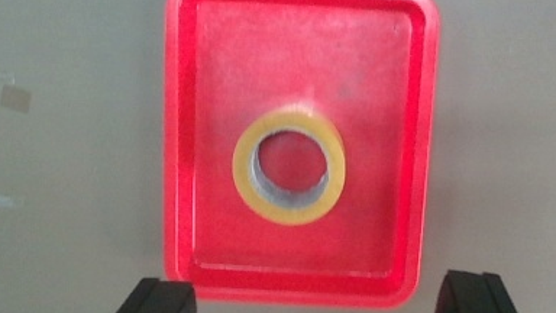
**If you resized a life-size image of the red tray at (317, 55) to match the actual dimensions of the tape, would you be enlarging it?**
no

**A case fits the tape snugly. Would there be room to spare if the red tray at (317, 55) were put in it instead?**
no

